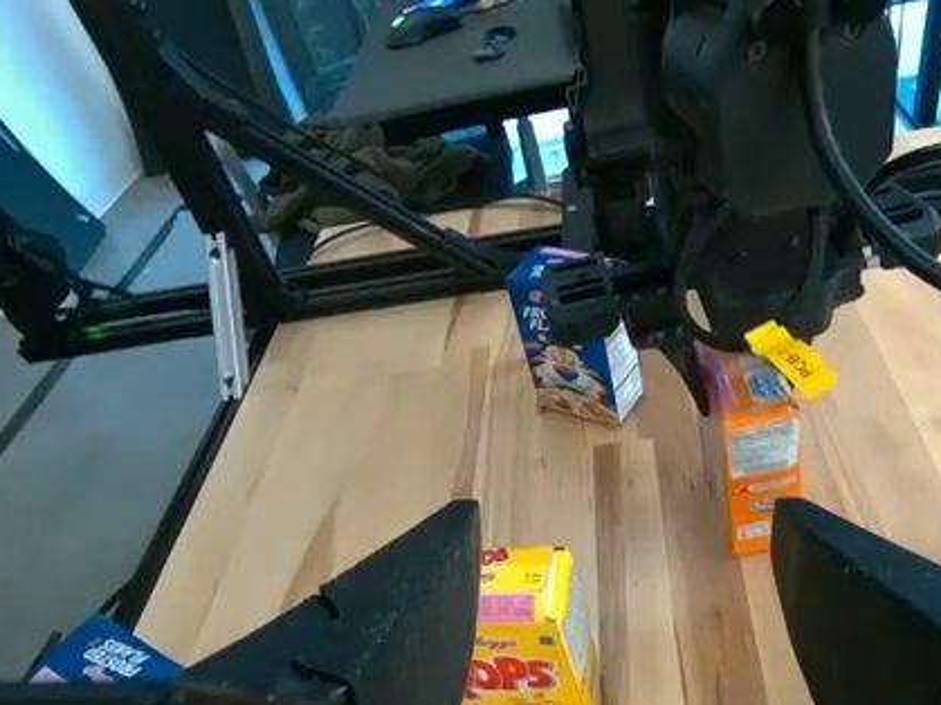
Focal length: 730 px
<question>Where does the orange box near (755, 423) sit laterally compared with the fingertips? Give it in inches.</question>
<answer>Right by 3.3 inches.</answer>
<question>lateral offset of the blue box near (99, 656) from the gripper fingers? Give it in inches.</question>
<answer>Left by 8.7 inches.</answer>
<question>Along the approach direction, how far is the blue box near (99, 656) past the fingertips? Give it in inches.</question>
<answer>About 6.5 inches.</answer>
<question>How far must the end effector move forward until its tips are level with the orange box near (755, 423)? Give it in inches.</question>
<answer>About 9.7 inches.</answer>
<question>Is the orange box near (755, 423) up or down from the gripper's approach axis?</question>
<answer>Down.</answer>
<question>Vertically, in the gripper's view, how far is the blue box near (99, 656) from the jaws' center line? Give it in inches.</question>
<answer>Down by 6.5 inches.</answer>
